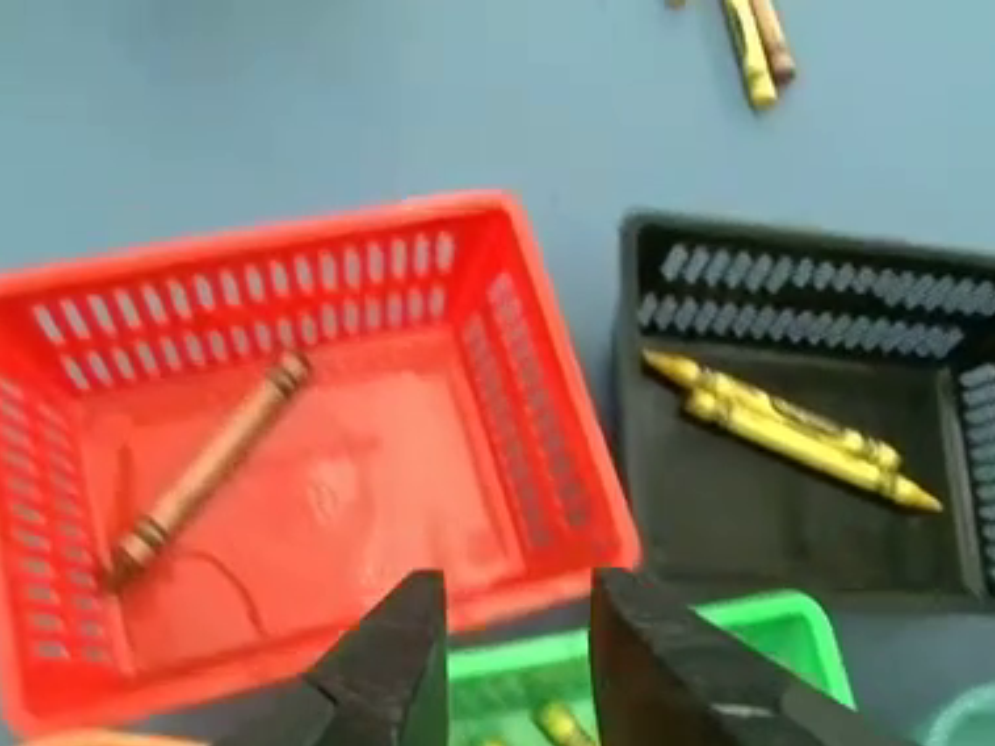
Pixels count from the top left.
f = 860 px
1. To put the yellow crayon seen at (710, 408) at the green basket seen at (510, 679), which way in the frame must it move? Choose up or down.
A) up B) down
B) down
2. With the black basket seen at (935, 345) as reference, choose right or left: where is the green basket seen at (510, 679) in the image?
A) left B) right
A) left
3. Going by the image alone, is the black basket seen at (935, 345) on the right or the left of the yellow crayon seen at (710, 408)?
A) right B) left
A) right
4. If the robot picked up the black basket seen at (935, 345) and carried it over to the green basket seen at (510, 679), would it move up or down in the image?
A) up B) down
B) down
